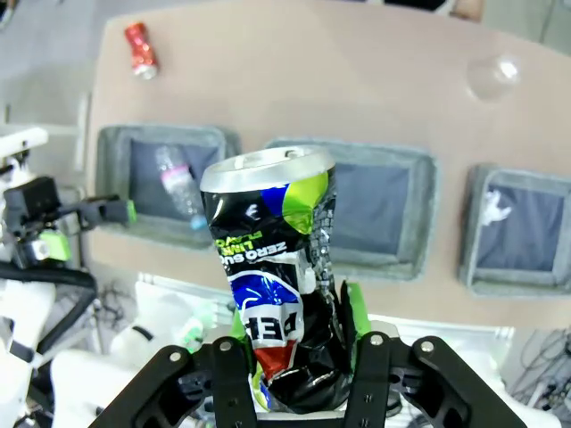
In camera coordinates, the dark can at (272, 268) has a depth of 10.3 cm.
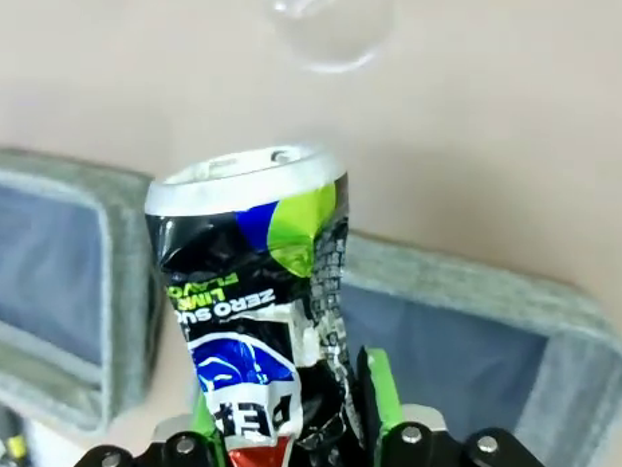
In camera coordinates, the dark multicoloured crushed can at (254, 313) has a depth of 10.2 cm.
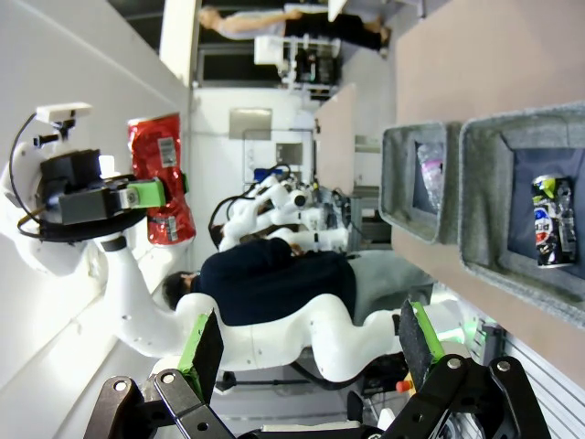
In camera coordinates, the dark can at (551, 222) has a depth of 31.5 cm.
